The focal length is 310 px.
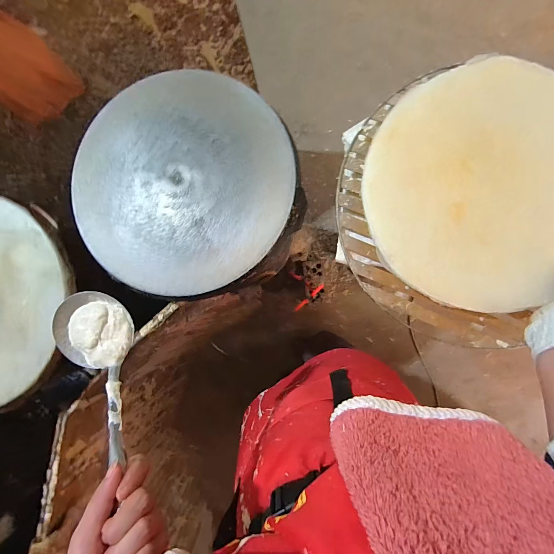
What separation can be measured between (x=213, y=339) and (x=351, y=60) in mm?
1477

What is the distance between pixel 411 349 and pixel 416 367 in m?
0.077

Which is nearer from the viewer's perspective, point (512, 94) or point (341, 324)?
point (512, 94)

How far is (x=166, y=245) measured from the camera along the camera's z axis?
0.510m

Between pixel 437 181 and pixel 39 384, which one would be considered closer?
pixel 437 181

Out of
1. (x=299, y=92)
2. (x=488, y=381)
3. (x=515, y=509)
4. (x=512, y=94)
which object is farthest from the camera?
(x=299, y=92)

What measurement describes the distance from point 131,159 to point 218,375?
3.881 ft

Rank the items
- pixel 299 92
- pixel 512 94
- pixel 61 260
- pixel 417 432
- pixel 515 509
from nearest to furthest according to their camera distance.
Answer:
pixel 515 509, pixel 417 432, pixel 512 94, pixel 61 260, pixel 299 92

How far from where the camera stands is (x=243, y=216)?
1.639ft

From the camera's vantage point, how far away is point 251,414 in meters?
0.811

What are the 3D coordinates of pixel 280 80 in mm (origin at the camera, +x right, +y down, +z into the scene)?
(17, -928, 1439)

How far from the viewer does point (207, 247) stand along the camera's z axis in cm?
50.4

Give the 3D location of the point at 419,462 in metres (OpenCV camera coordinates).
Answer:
(0.090, 0.117, 0.192)

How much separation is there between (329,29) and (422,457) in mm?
1744

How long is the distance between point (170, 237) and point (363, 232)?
1.065ft

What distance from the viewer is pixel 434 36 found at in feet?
4.577

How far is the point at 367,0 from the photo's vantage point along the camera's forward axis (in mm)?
1383

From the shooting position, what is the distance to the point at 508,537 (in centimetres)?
15.0

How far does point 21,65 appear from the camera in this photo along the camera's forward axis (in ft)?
1.787

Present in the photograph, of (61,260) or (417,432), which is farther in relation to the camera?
(61,260)

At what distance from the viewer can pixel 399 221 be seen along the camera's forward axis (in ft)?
1.616

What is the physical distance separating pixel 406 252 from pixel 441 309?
11.3 centimetres

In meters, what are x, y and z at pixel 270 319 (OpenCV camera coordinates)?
(-0.030, 0.200, 1.443)
